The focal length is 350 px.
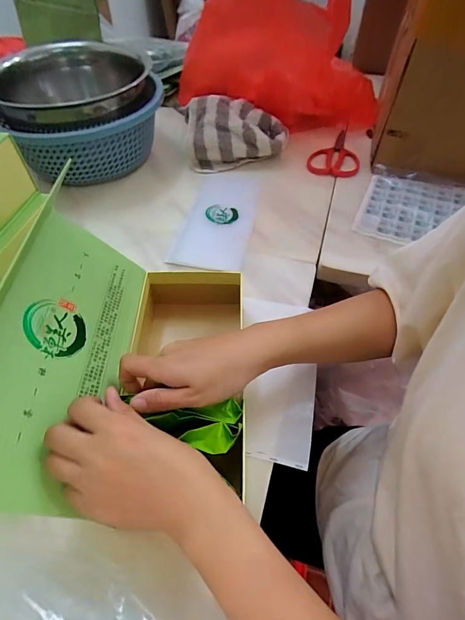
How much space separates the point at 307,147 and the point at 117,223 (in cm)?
42.4

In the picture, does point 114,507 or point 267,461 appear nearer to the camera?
point 114,507

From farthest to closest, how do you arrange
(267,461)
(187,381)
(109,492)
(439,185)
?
1. (439,185)
2. (267,461)
3. (187,381)
4. (109,492)

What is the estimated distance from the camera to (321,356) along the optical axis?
35.1 centimetres

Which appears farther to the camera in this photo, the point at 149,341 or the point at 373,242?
the point at 373,242

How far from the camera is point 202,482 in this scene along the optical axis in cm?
24.5

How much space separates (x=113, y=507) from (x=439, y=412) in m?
0.239

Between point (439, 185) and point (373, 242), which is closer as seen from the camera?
point (373, 242)

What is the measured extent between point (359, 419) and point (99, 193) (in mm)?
876

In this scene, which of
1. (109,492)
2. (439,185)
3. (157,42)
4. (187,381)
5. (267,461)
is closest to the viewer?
(109,492)

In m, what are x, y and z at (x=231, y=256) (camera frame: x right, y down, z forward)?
(-0.002, -0.080, 0.520)

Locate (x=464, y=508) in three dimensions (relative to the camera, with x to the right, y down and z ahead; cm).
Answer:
(15.0, 12.9, 22.6)

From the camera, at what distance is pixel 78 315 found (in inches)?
12.65

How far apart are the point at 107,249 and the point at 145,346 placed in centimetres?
13.5

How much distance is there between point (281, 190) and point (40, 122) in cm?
41.5

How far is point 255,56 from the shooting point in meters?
0.783

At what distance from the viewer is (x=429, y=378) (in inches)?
10.90

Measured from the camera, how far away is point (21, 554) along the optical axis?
228mm

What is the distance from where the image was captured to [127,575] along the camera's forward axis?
24.7 centimetres

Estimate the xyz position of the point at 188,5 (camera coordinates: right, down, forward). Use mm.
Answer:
(-153, -1049, 1200)

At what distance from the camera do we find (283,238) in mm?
561

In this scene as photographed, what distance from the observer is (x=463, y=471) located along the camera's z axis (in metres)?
0.229

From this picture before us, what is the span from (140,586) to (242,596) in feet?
0.273
